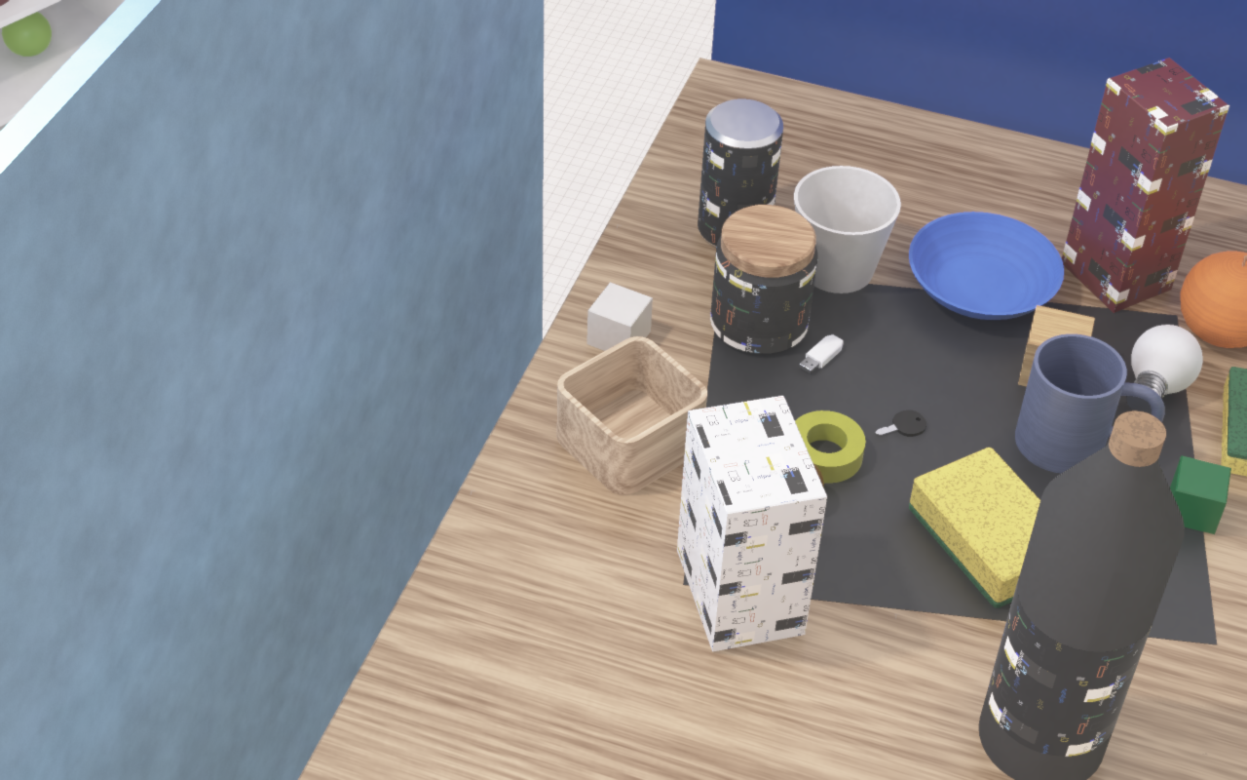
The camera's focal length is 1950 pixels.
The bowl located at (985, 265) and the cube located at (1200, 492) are 0.3 m apart.
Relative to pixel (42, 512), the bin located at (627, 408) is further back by 0.3 m.
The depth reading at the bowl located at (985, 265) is 1.7 m.
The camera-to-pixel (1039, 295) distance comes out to 1.7 m.
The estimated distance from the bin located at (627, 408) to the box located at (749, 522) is 0.3 m.
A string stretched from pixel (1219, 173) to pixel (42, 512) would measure 1.2 m.
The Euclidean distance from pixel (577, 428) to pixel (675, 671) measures 0.2 m.
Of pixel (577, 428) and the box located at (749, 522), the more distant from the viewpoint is pixel (577, 428).
